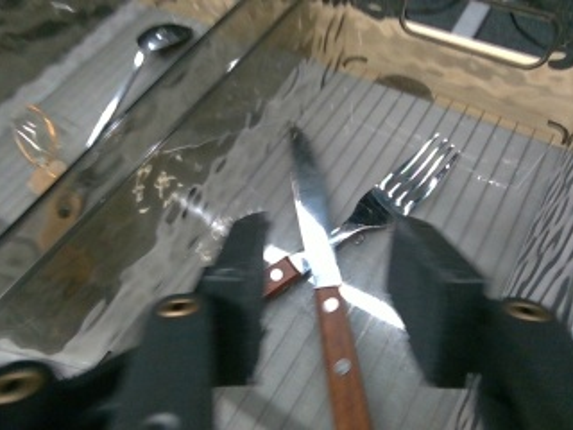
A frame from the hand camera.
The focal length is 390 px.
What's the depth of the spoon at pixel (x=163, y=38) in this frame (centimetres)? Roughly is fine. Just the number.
29

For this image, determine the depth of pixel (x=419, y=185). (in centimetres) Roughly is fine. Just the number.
22

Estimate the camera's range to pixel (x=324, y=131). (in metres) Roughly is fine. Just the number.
0.24

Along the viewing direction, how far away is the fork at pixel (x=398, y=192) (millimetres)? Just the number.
217

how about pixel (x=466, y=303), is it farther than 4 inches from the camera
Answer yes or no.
no

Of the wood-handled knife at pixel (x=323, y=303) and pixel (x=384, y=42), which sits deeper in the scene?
pixel (x=384, y=42)

